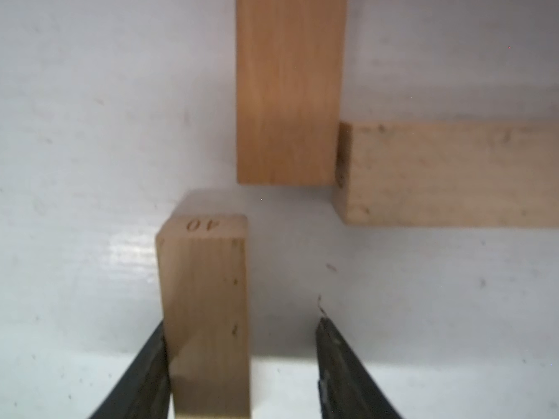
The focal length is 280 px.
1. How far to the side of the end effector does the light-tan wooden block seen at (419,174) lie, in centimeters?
I'd say 4.0 centimeters right.
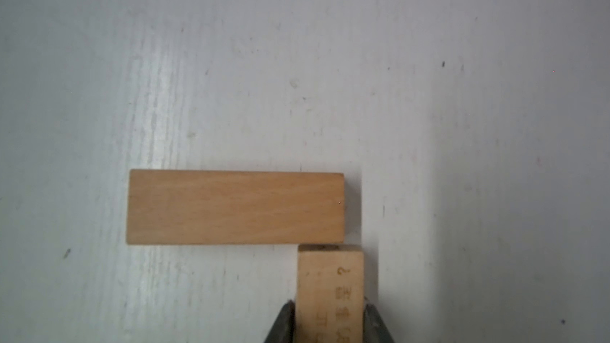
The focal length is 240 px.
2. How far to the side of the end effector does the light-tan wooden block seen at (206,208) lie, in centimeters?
I'd say 4.2 centimeters left.
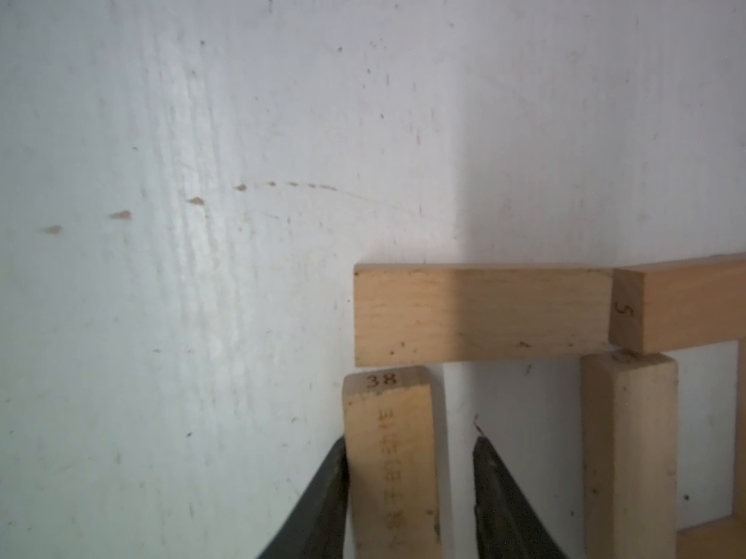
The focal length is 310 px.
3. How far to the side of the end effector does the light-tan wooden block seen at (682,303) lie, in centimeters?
I'd say 8.5 centimeters right.
